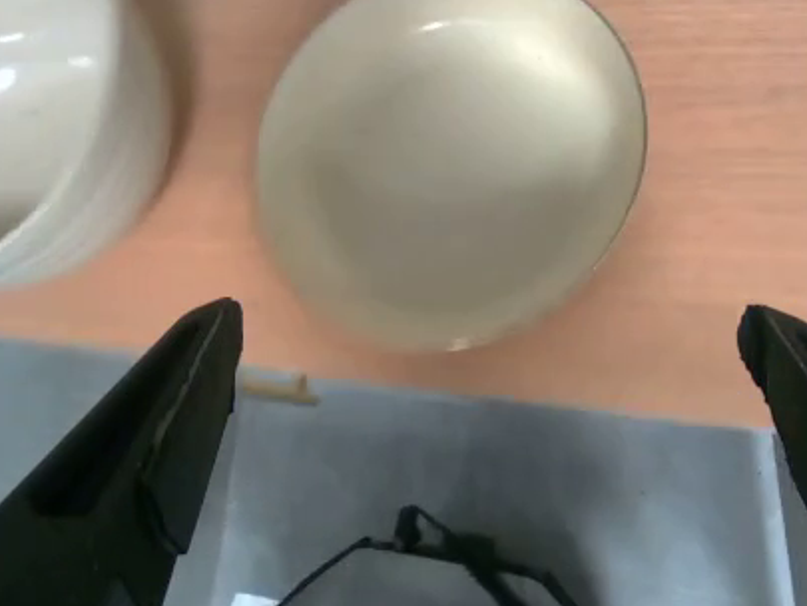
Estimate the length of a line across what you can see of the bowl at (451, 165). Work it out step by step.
True span ≈ 15.8 cm
Edges: (258, 165), (642, 165)
Span in pixels = 642 - 258 = 384 px
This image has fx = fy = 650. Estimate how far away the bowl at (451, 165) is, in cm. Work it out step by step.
Distance from the camera = focal length · true span / span in pixels = 650 · 15.8 / 384 = 26.7 cm
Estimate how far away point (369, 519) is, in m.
1.03
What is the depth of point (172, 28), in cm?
31.3
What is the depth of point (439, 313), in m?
0.25
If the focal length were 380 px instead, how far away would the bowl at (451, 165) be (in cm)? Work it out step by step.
Distance from the camera = focal length · true span / span in pixels = 380 · 15.8 / 384 = 15.6 cm
